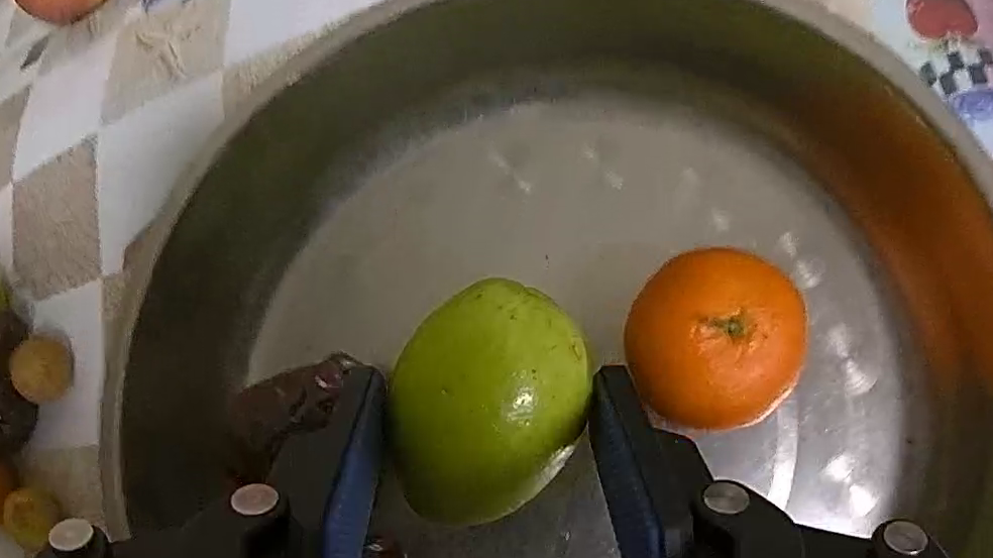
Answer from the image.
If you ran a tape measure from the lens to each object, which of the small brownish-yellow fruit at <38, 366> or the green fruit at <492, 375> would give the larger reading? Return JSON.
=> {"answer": "the small brownish-yellow fruit"}
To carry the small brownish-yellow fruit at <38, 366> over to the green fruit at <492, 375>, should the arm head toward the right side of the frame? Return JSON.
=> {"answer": "yes"}
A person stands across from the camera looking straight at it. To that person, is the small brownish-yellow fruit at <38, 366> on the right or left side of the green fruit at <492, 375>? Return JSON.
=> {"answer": "right"}
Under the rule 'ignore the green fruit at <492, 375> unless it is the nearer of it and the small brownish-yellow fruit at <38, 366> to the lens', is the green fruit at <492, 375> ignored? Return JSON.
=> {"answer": "no"}
